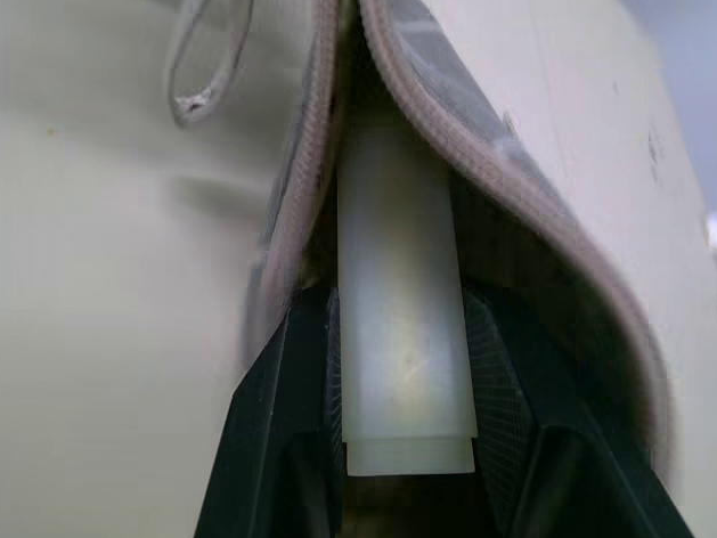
Is the highlighter near [399, 258] set back farther from the camera than the surface at [190, 302]? Answer in JSON.
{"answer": false}
Identify the one closer to the camera: the surface at [152, 200] or the surface at [344, 390]. Answer in JSON.
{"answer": "surface at [344, 390]"}
The surface at [640, 441] — depth (centimetres)? Answer in JSON.
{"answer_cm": 6}
Depth reading at the surface at [325, 125] (centimetres)? Answer in JSON.
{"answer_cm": 8}
Based on this photo, what's the distance between the highlighter near [399, 258] and the surface at [327, 391] (centimetres)? Answer in JSON.
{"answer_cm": 3}
What's the distance to the surface at [327, 391] from the camera position (centimetres)? Answer in JSON.
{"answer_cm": 6}
